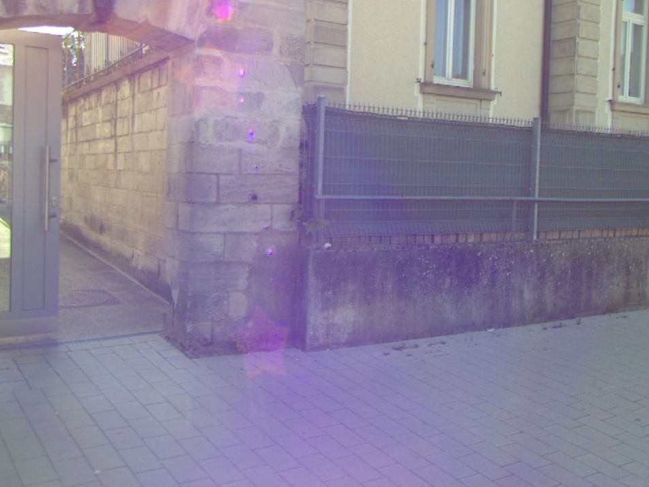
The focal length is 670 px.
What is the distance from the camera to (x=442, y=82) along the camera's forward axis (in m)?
10.2

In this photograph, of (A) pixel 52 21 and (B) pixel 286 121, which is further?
(B) pixel 286 121

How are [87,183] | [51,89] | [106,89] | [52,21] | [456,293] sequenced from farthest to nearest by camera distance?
1. [87,183]
2. [106,89]
3. [456,293]
4. [51,89]
5. [52,21]

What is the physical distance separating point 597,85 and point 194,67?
366 inches

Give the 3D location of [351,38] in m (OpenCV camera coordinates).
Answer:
(0.36, -2.76, 9.32)

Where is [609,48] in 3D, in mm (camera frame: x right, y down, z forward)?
(4869, -3239, 11888)

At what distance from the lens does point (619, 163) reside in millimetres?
7543

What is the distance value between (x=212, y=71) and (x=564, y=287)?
163 inches

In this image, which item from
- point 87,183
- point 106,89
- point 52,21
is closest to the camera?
point 52,21

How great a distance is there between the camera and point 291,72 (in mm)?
5030

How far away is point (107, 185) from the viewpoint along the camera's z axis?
26.4 ft

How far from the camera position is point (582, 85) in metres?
11.4

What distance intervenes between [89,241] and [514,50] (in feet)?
24.2

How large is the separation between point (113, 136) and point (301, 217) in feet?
12.1

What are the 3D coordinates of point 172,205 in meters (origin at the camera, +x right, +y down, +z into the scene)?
(-1.12, -0.27, 4.82)

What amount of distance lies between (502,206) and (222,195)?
2977 mm

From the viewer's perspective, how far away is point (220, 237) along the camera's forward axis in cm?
483

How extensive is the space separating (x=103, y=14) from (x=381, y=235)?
279 centimetres

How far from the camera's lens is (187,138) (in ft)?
15.0

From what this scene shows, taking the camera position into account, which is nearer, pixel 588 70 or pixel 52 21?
pixel 52 21

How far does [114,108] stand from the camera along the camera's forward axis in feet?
25.2

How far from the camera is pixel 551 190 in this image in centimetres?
697

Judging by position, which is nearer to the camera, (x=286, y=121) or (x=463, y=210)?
(x=286, y=121)
